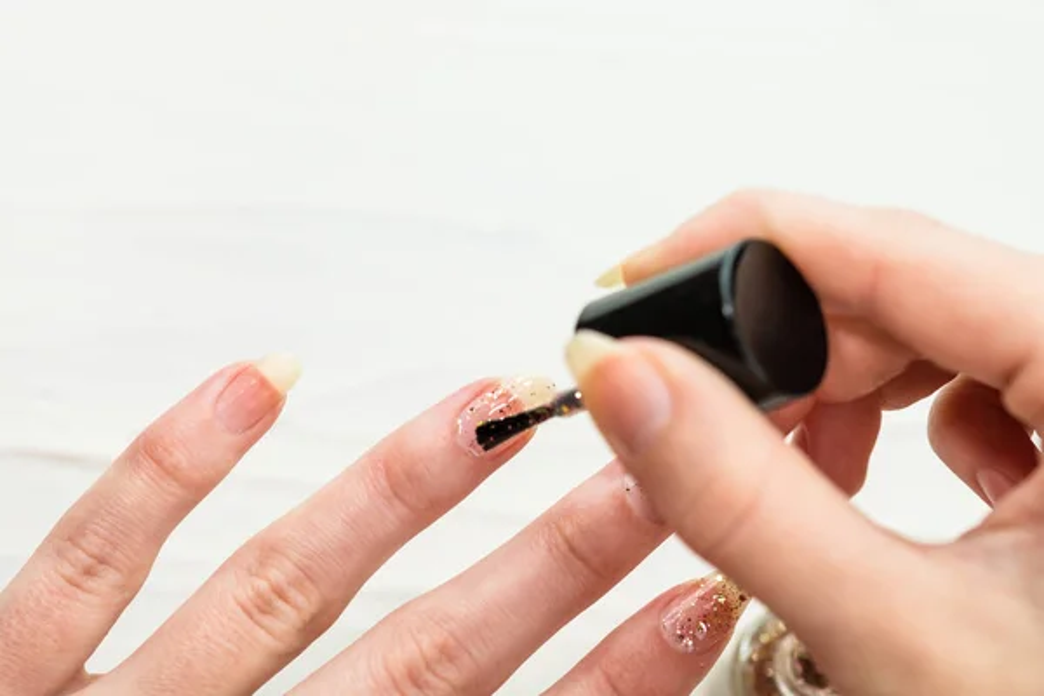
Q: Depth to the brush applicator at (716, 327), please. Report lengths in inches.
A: 9.7
